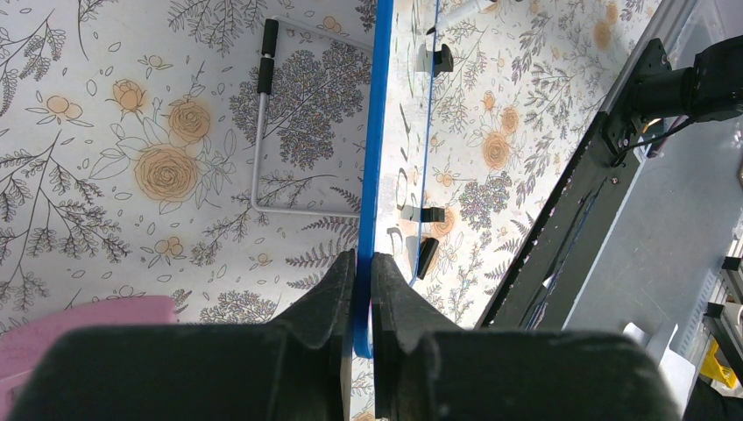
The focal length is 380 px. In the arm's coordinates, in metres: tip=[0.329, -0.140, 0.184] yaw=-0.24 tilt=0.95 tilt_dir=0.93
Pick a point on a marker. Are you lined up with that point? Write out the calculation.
Marker: pixel (449, 19)
Where the gripper would land if lowered straight down: (266, 233)
Offset right in the picture ≈ 0.175 m
Offset up in the picture ≈ 0.206 m
Picture right, in the arm's axes = (cos(yaw), sin(yaw)) = (cos(-0.24), sin(-0.24)) = (0.971, -0.238)
Picture up, in the arm's axes = (-sin(yaw), cos(yaw)) = (0.238, 0.971)
Move = offset right × picture right + offset up × picture up = 0.175 × (0.971, -0.238) + 0.206 × (0.238, 0.971) = (0.219, 0.158) m
Target = tip + move = (0.329, -0.140) + (0.219, 0.158) = (0.548, 0.018) m
Length of the move = √(0.219² + 0.158²) = 0.270 m
Lined up (within 0.02 m)? 0.270 ≥ 0.02, so no
